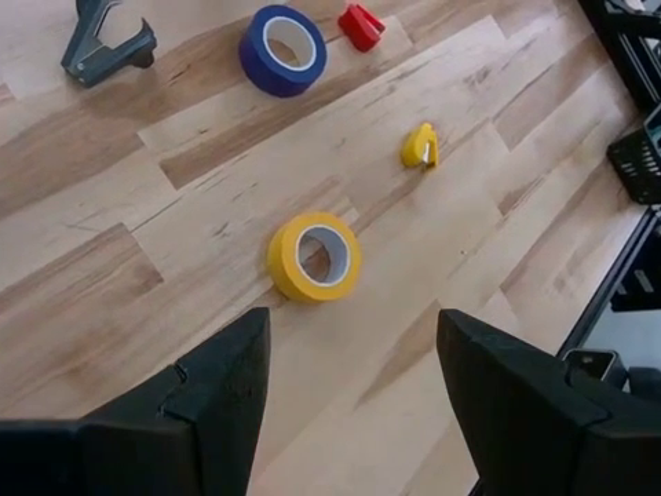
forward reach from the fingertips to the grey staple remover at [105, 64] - 20.0 centimeters.
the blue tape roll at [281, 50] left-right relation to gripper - Left.
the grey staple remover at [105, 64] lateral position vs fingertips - Left by 14.0 centimeters.
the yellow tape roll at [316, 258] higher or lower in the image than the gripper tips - Higher.
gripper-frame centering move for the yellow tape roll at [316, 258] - Left by 0.9 centimeters and down by 6.2 centimeters.
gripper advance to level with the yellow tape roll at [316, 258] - 21.4 centimeters.
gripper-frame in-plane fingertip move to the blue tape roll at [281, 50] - Left by 3.7 centimeters and up by 8.6 centimeters.
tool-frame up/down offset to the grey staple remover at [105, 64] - Up by 7.1 centimeters.
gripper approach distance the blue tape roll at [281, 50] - 29.3 centimeters.
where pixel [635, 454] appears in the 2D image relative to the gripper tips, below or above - Below.
